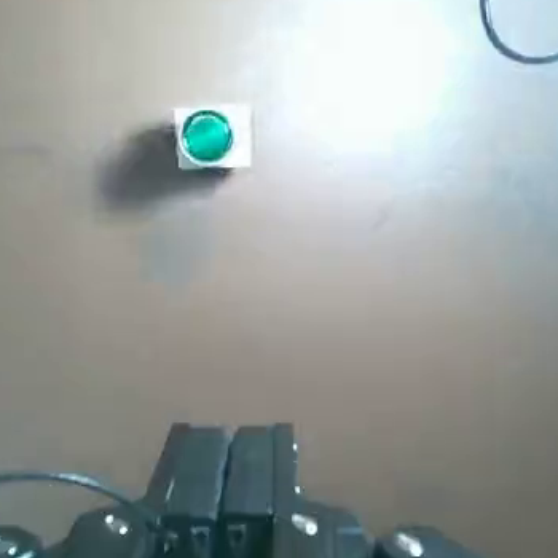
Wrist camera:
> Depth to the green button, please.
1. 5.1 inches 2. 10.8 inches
2
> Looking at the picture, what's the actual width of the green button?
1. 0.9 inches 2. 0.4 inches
1
